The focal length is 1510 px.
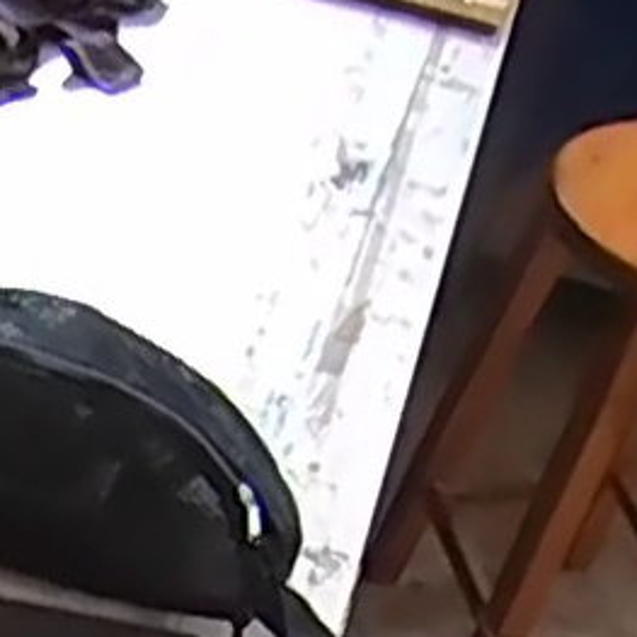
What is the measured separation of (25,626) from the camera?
632 mm

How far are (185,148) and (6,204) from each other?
13.9 centimetres

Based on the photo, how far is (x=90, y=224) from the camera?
90.3cm

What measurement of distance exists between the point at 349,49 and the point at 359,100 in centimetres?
6.4

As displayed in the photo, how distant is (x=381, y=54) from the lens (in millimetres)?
1126

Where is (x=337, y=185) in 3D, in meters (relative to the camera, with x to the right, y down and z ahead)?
(0.012, -0.086, 0.985)

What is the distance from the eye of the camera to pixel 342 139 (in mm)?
1023

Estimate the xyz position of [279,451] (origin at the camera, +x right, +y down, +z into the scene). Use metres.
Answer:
(-0.020, 0.069, 0.778)

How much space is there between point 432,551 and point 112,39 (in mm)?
904

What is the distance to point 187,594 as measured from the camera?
0.684 m

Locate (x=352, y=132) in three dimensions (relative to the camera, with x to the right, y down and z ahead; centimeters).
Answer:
(2.2, -12.6, 103.8)

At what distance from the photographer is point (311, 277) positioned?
88.0cm

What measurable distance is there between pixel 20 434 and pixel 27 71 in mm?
405

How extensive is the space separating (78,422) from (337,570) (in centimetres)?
14.7

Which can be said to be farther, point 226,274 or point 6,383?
point 226,274

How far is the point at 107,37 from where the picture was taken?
1.066 m

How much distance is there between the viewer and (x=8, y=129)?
0.962 meters

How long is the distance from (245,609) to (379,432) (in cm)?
16.7

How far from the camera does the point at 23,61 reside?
102.1 centimetres
